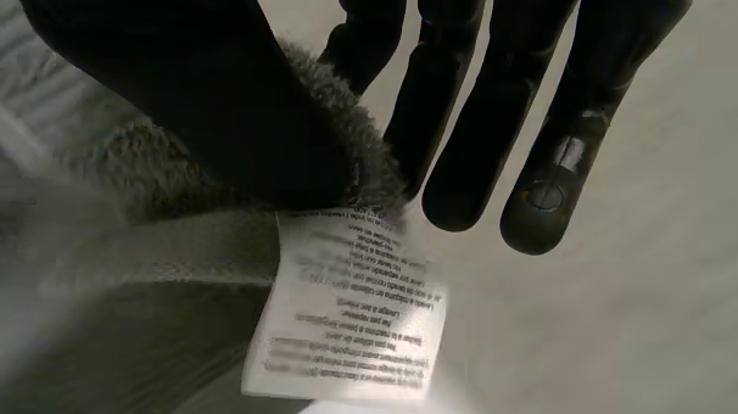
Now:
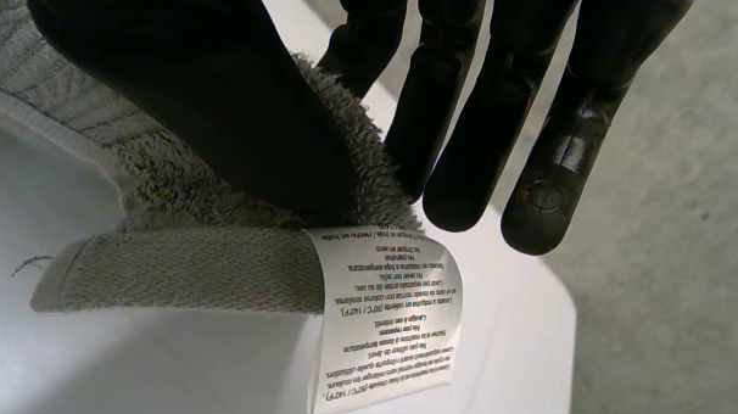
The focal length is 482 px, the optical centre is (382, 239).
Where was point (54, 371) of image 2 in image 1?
out of view
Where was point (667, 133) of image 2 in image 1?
[639, 376]
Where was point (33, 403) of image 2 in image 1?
out of view
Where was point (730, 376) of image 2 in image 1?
out of view
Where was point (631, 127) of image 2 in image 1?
[600, 366]
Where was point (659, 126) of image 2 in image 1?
[629, 367]
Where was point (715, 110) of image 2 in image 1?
[686, 356]
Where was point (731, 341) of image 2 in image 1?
out of view
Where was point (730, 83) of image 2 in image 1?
[697, 330]
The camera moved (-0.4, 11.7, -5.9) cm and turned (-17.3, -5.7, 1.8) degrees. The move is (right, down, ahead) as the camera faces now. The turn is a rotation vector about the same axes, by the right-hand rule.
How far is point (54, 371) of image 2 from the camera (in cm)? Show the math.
In image 1: out of view, so can't triangulate
Depth ≈ 22.3 cm
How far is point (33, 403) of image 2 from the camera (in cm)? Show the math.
In image 1: out of view, so can't triangulate
Depth ≈ 21.0 cm
